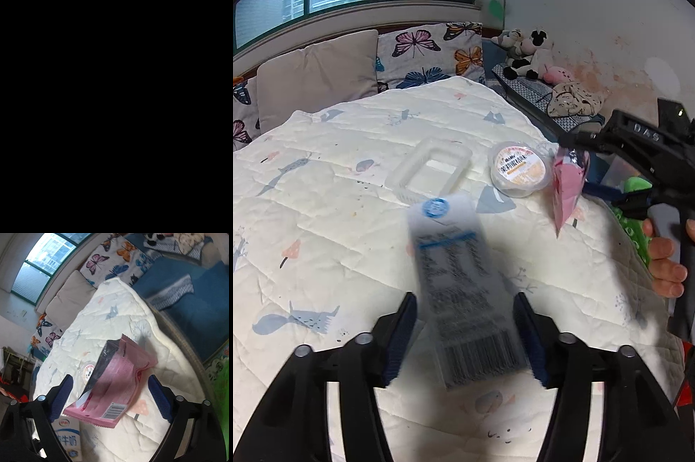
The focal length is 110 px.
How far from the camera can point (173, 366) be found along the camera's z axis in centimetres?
12.3

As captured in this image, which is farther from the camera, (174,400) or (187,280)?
(187,280)

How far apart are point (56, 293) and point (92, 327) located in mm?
1697

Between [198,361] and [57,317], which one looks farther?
[57,317]

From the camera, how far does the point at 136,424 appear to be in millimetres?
119

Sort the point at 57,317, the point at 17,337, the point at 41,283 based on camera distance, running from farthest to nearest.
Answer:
the point at 41,283 > the point at 17,337 > the point at 57,317

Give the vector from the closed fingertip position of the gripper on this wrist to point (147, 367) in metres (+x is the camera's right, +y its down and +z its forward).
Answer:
(0.045, -0.010, 0.002)

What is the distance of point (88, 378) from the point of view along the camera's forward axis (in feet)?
0.610

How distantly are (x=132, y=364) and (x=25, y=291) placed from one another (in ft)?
7.735

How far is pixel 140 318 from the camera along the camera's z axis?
0.620 ft

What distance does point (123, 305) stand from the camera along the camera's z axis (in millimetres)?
240

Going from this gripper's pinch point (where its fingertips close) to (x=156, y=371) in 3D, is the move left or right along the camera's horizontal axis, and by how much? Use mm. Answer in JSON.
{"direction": "right", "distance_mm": 60}

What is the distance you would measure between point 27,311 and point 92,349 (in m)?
1.948

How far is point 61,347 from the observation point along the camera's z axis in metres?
0.425

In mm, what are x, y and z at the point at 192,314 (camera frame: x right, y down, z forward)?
(362, -148, 389)

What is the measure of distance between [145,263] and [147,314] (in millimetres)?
895

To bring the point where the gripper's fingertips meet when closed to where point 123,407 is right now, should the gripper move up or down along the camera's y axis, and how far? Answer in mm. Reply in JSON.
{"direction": "down", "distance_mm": 36}

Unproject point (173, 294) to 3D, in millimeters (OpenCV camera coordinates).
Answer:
(333, -299, 495)

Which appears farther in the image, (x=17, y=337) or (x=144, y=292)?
(x=17, y=337)

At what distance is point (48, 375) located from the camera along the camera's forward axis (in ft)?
1.421

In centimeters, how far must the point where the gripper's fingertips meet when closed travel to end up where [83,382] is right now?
13.0

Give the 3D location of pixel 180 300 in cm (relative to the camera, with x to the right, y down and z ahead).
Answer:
(34.8, -24.1, 45.0)

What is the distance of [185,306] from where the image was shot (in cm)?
42.5

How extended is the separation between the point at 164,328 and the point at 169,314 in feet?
1.334

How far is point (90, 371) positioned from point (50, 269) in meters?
2.004

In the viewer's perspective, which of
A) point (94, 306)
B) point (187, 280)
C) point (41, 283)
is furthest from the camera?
point (41, 283)

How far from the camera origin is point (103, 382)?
0.108 metres
